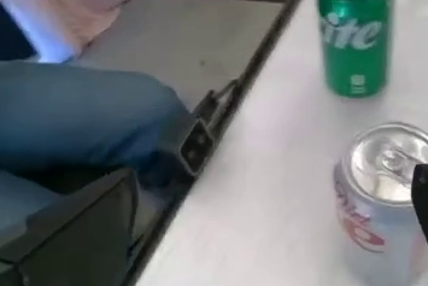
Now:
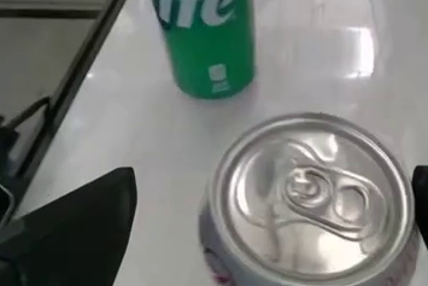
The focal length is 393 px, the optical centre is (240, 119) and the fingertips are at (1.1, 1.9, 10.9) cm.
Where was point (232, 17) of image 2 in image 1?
[374, 45]
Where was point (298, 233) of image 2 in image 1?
[383, 180]
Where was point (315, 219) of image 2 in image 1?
[393, 175]
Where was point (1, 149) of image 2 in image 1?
[210, 111]
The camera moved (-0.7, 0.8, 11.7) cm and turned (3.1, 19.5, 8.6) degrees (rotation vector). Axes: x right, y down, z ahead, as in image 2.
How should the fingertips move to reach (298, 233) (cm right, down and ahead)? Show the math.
In image 1: (383, 180)
Lens distortion: small
With the camera's turn undone = (383, 180) rotated by (-3.1, -19.5, -8.6) degrees = (253, 186)
Shift in y = 186 − 233 = -47 px
Pixels from centre = 186 − 119 = 67 px
Depth = (focal length × move down − pixels from centre × move ahead) ÷ shift = (393 × 0.8 − 67 × 11.7) ÷ (-47) = (314.4 − 783.9) ÷ (-47) = -469.5 ÷ (-47) = 10.0 cm
Right of the camera = (x − centre x) × depth ÷ focal length = (298 − 240) × 10.0 ÷ 393 = 1.5 cm
Down from the camera = (y − centre y) × depth ÷ focal length = (233 − 119) × 10.0 ÷ 393 = 2.9 cm
From the fingertips = (right, down, depth) − fingertips = (1.5, 2.9, 10.0) − (1.1, 1.9, 10.9) = (0.4, 1.0, -0.9) cm
Would the fingertips close on that exact spot? yes
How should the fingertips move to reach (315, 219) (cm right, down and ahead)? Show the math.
In image 1: (393, 175)
Lens distortion: too large to triangulate
Estimated depth ≈ 10.1 cm
Right of the camera = (x − centre x) × depth ÷ focal length = (315 − 240) × 10.1 ÷ 393 = 1.9 cm
Down from the camera = (y − centre y) × depth ÷ focal length = (219 − 119) × 10.1 ÷ 393 = 2.6 cm
From the fingertips = (right, down, depth) − fingertips = (1.9, 2.6, 10.1) − (1.1, 1.9, 10.9) = (0.8, 0.7, -0.8) cm
Would the fingertips close on that exact spot? yes
